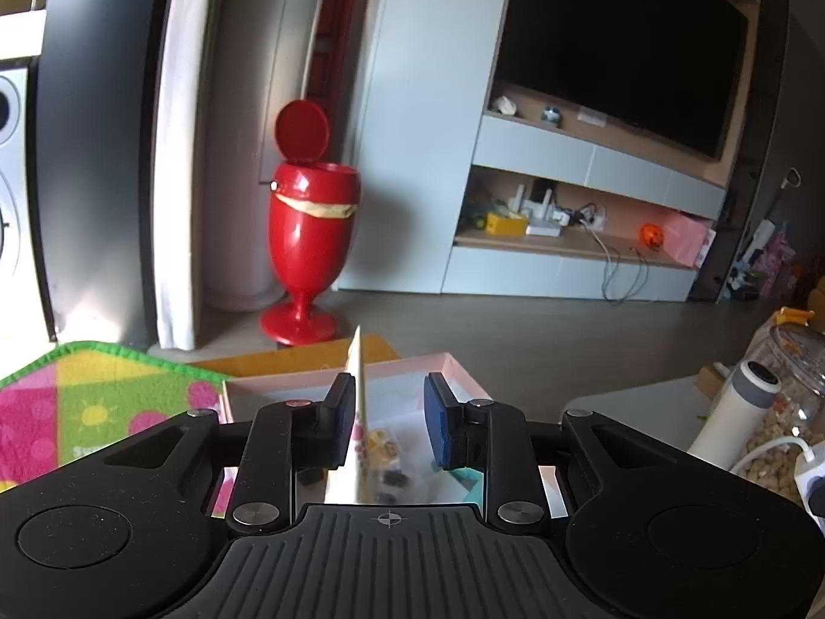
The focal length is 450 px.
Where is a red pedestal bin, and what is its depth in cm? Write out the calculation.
Position in the image: (307, 227)
Edges: (268, 220), (353, 226)
Span in pixels = sqrt((353 - 268)^2 + (226 - 220)^2) = 85 px
True span: about 23.5 cm
Depth = focal length * true span / span in pixels = 450 * 23.5 / 85 = 124.4 cm
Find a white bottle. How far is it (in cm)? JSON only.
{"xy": [737, 407], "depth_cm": 37.8}
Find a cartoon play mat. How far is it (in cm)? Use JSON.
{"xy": [86, 412], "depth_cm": 31.0}
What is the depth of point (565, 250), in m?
1.990
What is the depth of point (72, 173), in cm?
92.0
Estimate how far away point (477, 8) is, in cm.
139.4
